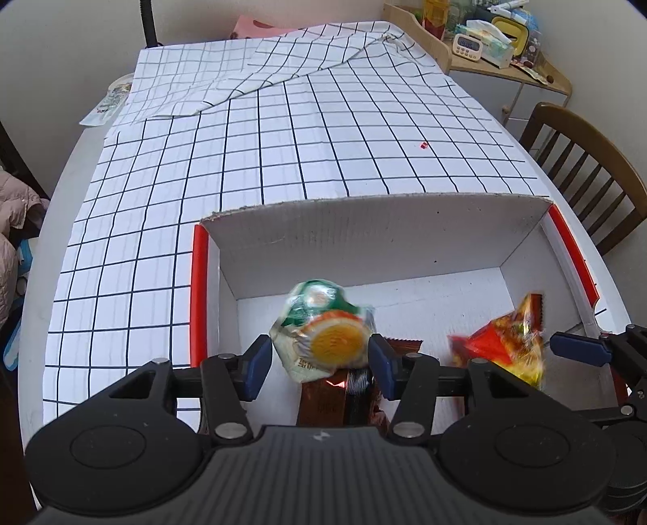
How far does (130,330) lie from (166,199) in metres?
0.162

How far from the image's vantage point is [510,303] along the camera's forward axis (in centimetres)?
26.8

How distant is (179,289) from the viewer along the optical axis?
0.869ft

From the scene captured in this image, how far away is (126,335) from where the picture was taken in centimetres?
23.8

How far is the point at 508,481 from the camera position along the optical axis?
0.037 metres

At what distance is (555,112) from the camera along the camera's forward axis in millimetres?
530

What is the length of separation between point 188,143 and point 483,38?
0.777 meters

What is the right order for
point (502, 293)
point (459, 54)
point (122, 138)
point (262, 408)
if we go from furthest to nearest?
point (459, 54) > point (122, 138) > point (502, 293) > point (262, 408)

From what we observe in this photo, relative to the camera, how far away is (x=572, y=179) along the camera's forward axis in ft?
2.051

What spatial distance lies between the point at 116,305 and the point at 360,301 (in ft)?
0.787

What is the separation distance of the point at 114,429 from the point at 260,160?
35.3 cm

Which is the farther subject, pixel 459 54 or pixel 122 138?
pixel 459 54

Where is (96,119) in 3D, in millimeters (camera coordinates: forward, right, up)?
(428, -449, 300)

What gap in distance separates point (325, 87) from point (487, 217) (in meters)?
0.398

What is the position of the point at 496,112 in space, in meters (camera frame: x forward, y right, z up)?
(0.674, 0.505, 0.449)

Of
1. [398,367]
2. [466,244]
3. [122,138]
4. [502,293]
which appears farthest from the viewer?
[122,138]

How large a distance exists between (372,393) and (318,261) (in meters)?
0.107

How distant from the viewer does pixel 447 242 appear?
0.766 feet

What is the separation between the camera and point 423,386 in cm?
7.9

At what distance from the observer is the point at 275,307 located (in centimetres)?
25.8

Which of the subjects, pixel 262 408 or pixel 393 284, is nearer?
pixel 262 408

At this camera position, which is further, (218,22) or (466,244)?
(218,22)

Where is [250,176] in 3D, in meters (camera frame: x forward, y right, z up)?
(0.342, -0.083, 0.109)
